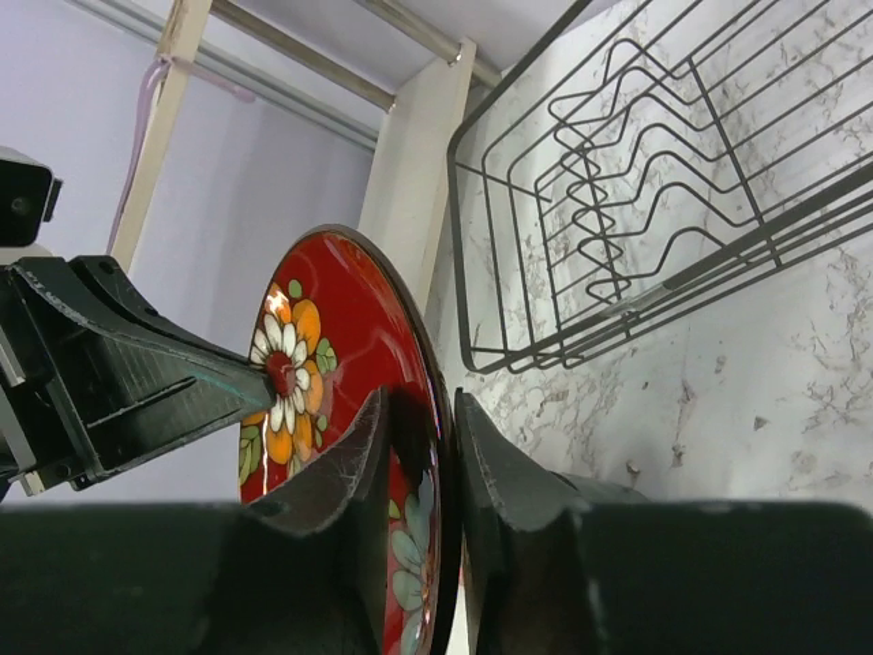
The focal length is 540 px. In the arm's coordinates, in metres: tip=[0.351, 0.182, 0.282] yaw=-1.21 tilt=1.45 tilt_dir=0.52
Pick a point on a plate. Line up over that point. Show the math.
Plate: pixel (341, 333)
Going straight down, the gripper lands at: (427, 403)
Offset right in the picture ≈ -0.030 m
Offset up in the picture ≈ 0.031 m
Picture right, in the arm's axes = (cos(yaw), sin(yaw)) = (cos(-1.21), sin(-1.21)) = (0.353, -0.936)
Picture up, in the arm's axes = (-sin(yaw), cos(yaw)) = (0.936, 0.353)
Move = offset right · picture right + offset up · picture up = -0.030 · (0.353, -0.936) + 0.031 · (0.936, 0.353) = (0.018, 0.039) m
Goal = tip + move = (0.351, 0.182) + (0.018, 0.039) = (0.369, 0.221) m
Distance to move = √(0.018² + 0.039²) = 0.043 m
Already lined up (within 0.02 m)? 0.043 ≥ 0.02, so no
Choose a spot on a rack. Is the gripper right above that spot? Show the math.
Rack: pixel (652, 167)
Going straight down, the gripper lands at: (427, 403)
Offset right in the picture ≈ -0.033 m (as if seen from straight overhead; perspective puts the point's pixel right of the landing spot)
Offset up in the picture ≈ 0.279 m
Picture right, in the arm's axes = (cos(yaw), sin(yaw)) = (cos(-1.21), sin(-1.21)) = (0.353, -0.936)
Picture up, in the arm's axes = (-sin(yaw), cos(yaw)) = (0.936, 0.353)
Move = offset right · picture right + offset up · picture up = -0.033 · (0.353, -0.936) + 0.279 · (0.936, 0.353) = (0.249, 0.129) m
Goal = tip + move = (0.351, 0.182) + (0.249, 0.129) = (0.600, 0.311) m
Distance to move = √(0.249² + 0.129²) = 0.280 m
Lined up (within 0.02 m)? 0.280 ≥ 0.02, so no
